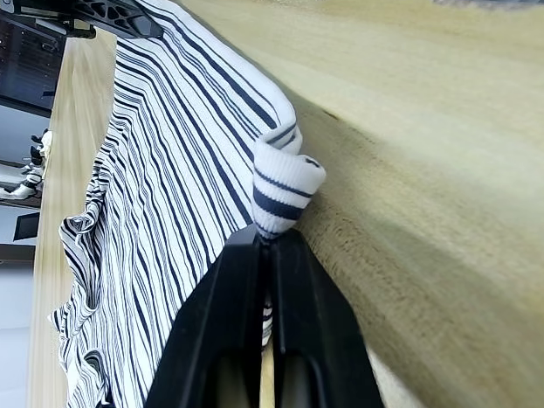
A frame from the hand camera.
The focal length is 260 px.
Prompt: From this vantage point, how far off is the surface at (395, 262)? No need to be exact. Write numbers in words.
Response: Seventy-four millimetres

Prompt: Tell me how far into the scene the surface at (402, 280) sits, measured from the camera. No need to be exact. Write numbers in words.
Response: Seventy-two millimetres

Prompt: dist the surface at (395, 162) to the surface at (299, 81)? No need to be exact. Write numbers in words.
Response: Sixty millimetres

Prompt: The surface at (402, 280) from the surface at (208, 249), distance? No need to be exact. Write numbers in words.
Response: Ninety-one millimetres

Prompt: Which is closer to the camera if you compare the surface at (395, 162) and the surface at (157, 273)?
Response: The surface at (395, 162)

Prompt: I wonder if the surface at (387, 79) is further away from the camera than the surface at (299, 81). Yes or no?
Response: No

